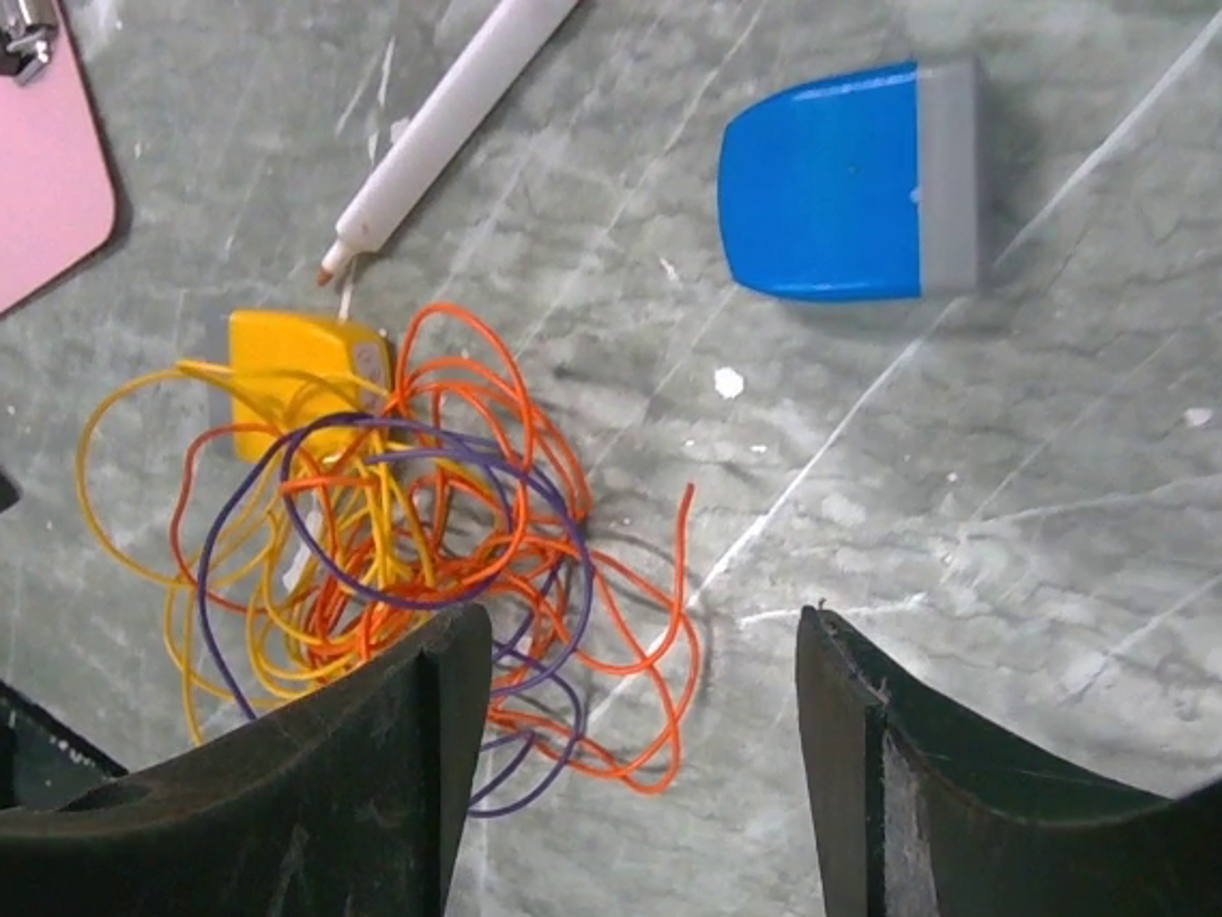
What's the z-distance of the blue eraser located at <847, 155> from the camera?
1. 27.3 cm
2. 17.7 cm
2.
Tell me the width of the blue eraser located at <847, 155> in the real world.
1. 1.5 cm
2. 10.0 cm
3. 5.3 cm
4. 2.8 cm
3.
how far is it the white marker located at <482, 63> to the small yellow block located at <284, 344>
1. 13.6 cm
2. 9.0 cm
2.
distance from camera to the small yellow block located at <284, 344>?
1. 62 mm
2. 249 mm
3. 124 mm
2.
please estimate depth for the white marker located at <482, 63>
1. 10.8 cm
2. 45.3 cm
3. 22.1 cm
3.
